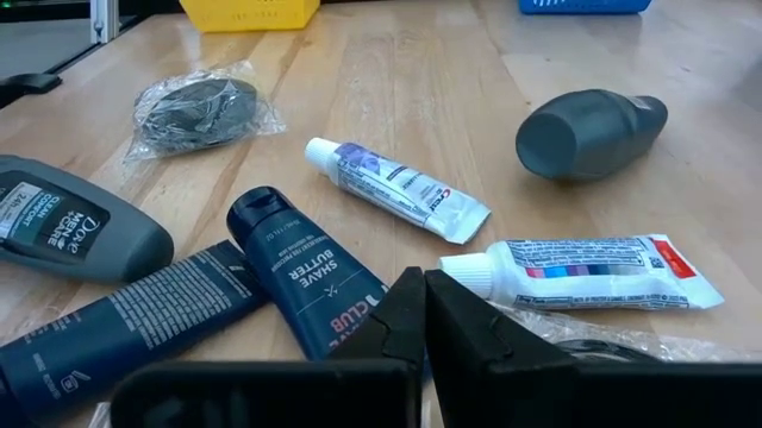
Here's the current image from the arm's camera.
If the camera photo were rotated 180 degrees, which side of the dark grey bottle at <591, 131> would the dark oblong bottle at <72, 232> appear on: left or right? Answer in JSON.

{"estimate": "right"}

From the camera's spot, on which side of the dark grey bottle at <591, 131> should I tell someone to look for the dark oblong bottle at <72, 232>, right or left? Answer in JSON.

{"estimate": "left"}

